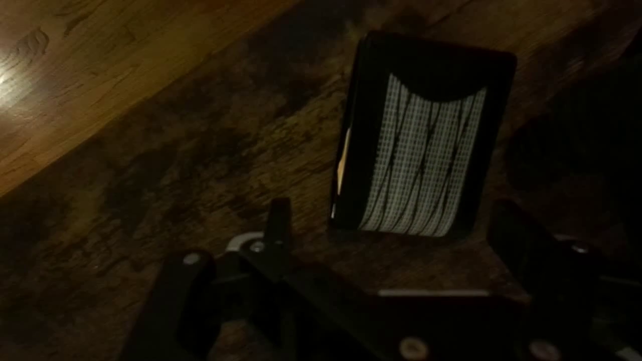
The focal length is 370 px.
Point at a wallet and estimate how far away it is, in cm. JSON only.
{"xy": [424, 155], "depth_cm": 20.5}
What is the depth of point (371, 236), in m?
0.252
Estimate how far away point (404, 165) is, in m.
0.205
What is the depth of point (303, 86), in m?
0.217
